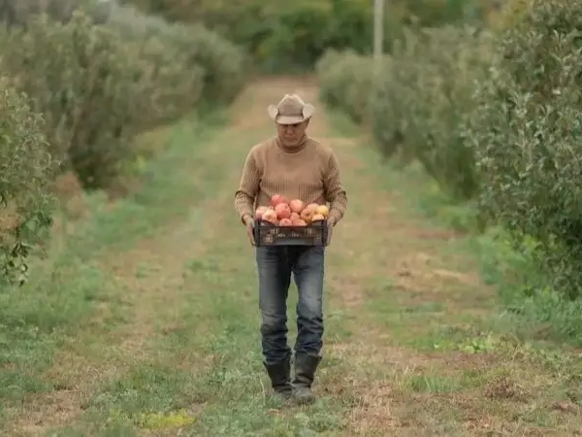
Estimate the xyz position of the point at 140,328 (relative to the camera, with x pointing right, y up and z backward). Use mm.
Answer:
(-1273, -929, -21093)

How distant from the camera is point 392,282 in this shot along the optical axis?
26876mm

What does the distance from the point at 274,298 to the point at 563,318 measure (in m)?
5.62

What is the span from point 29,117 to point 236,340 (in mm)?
3414

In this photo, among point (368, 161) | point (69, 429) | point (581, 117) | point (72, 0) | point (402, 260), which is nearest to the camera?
point (69, 429)

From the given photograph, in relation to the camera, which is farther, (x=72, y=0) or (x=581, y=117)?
(x=72, y=0)

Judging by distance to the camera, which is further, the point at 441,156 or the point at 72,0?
the point at 72,0

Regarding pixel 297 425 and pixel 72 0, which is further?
pixel 72 0

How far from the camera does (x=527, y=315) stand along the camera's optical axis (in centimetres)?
2153

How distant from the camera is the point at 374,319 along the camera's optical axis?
73.3ft

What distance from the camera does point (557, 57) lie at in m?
21.1

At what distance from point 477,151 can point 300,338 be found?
7.55 m

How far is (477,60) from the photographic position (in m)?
35.1

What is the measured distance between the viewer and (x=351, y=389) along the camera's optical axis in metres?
16.1

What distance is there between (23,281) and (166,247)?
11269mm

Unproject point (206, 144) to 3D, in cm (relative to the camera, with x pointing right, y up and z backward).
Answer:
(-249, 217, -7325)

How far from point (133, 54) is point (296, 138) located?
99.2ft

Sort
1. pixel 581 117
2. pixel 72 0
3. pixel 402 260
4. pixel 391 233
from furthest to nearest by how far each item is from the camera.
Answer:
pixel 72 0 → pixel 391 233 → pixel 402 260 → pixel 581 117

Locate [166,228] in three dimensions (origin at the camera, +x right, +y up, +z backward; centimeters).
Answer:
(-178, -15, -3575)

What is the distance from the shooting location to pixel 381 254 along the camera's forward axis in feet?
103

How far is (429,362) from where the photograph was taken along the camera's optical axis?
60.0 feet

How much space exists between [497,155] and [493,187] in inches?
28.0

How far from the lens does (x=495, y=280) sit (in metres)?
26.4
